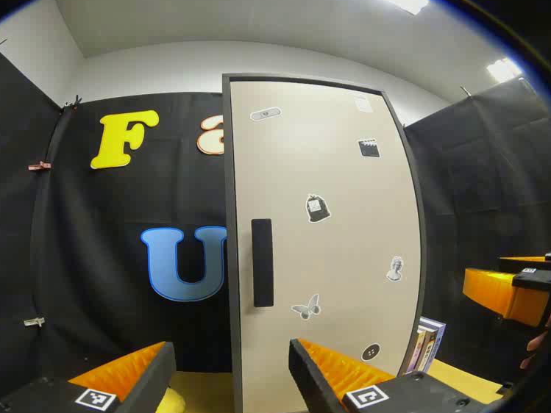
Question: Farther one, the point at x=238, y=239 or the point at x=59, y=278?
Answer: the point at x=59, y=278

Question: distance between the cabinet @ x=326, y=245 and the point at x=398, y=101 (millimeters)? A rough figure will do.
Answer: 1407mm

Question: How far do you reckon the point at x=59, y=278 is from the point at x=216, y=102 (millimeters)? A rough figure will do.
Answer: 1118mm

Question: Estimate the true distance between the point at x=177, y=297 and the point at x=349, y=109. In millimeters, please. A rough figure will do.
Answer: 839mm

